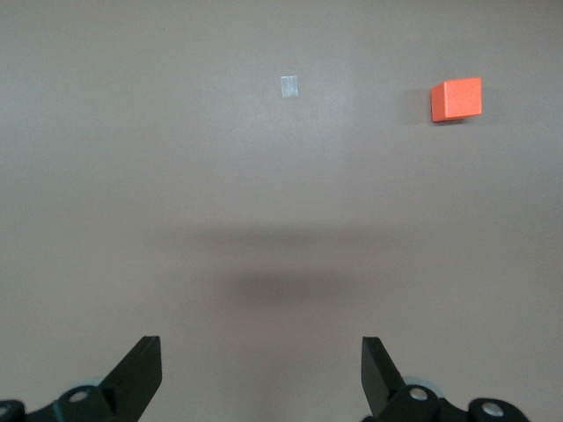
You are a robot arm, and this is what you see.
Q1. How far do the fingertips need to slide left or right to match up with the red block @ x=456, y=98?
A. right 24.3 cm
B. left 24.3 cm
A1. A

Q2. up or down in the picture so the gripper points at the red block @ x=456, y=98
A. up
B. down
A2. A

Q3. In gripper-forward terms, how far away is the red block @ x=456, y=98 from the tips?
A. 112.4 cm
B. 31.5 cm
C. 73.5 cm
D. 48.1 cm
A3. B

